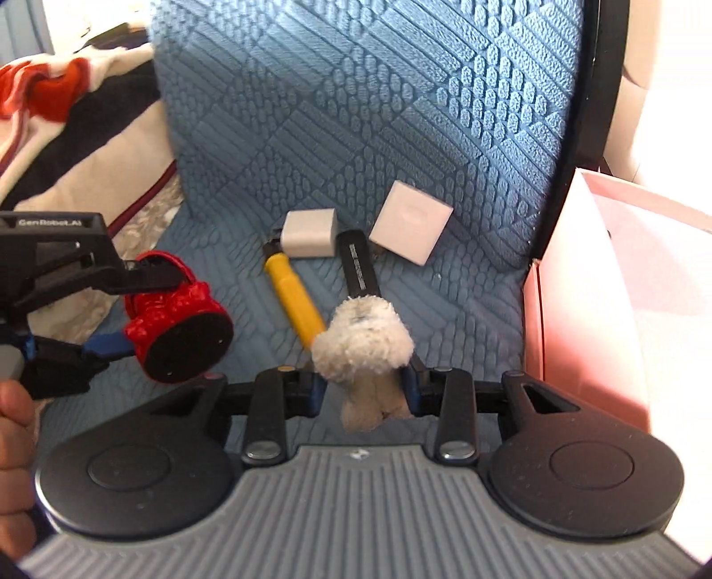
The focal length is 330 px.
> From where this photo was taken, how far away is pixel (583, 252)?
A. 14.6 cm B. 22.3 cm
A.
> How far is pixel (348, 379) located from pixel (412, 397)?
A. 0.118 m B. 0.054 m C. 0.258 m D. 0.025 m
D.
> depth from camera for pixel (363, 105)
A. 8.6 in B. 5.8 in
A.
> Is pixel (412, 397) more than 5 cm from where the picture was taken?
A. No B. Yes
B.
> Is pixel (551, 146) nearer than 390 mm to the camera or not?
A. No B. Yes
B.
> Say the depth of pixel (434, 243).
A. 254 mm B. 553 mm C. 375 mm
A.
